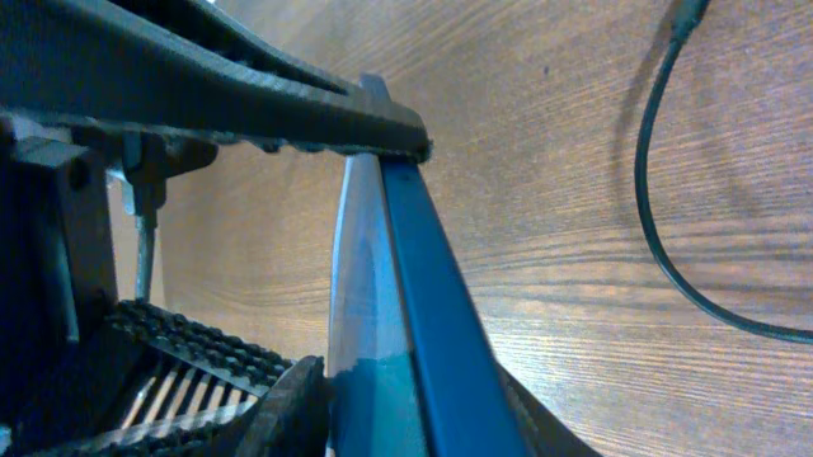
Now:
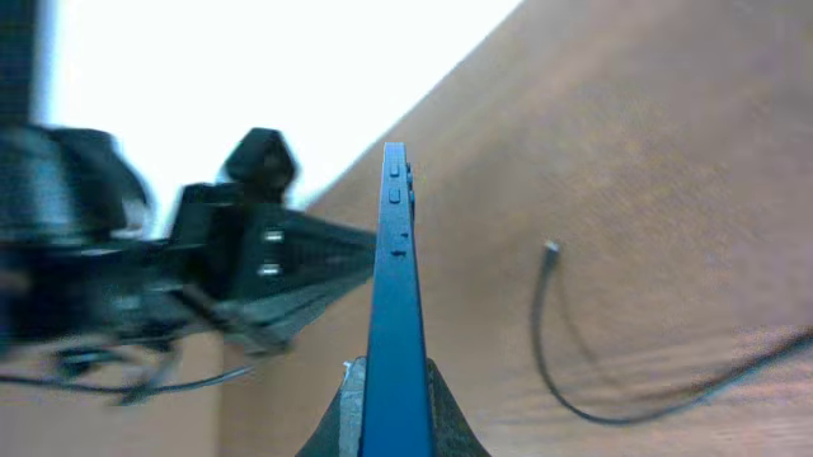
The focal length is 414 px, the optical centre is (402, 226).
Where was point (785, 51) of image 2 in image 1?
out of view
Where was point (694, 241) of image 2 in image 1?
out of view
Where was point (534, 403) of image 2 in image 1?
[601, 274]
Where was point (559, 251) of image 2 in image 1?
out of view
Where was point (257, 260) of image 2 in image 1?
out of view
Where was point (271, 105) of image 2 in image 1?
out of view
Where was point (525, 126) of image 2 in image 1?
out of view
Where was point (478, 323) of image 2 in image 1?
[509, 139]
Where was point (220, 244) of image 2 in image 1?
out of view
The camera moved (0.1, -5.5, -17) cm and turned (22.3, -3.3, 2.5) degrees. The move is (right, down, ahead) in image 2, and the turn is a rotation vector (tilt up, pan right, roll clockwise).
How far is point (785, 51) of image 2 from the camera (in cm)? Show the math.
Same point in image 1: out of view, so can't triangulate
Depth by eye ≈ 26.1 cm
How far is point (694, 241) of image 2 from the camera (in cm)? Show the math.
Same point in image 1: out of view, so can't triangulate
Depth by eye ≈ 27.9 cm
